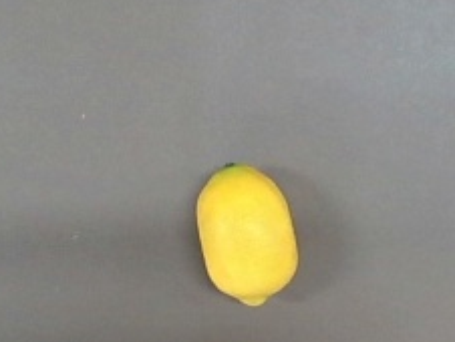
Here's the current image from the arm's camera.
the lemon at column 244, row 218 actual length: 9 cm
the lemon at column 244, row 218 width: 6 cm
